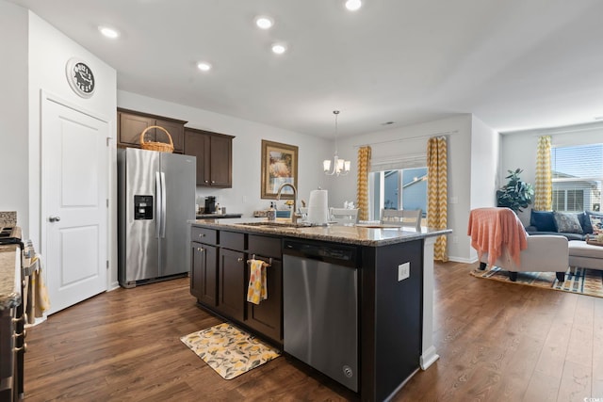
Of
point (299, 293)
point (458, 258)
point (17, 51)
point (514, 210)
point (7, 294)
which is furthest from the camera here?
point (514, 210)

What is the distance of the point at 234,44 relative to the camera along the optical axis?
2941 millimetres

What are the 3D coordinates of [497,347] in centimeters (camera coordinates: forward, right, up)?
(221, 147, -111)

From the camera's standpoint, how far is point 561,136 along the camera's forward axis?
6.26 metres

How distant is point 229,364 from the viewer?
6.41ft

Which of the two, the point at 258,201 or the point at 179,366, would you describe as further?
the point at 258,201

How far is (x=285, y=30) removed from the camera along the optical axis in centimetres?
269

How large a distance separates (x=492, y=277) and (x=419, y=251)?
306cm

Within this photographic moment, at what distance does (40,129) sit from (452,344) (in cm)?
396

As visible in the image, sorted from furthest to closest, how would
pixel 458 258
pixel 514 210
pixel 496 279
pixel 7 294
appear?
pixel 514 210, pixel 458 258, pixel 496 279, pixel 7 294

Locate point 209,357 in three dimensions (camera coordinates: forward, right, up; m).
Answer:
(2.05, -0.64, -1.09)

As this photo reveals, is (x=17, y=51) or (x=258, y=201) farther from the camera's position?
(x=258, y=201)

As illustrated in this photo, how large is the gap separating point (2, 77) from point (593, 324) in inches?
215

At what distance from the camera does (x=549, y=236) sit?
150 inches

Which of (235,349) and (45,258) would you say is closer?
(235,349)

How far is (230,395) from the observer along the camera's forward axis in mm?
1652

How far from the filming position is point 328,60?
324 cm

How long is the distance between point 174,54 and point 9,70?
1.37m

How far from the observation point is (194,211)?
423 cm

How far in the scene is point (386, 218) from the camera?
279 cm

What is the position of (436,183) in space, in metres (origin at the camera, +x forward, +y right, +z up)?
(5.52, 2.54, 0.34)

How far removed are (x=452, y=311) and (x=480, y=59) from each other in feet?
8.78

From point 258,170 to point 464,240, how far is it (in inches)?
159
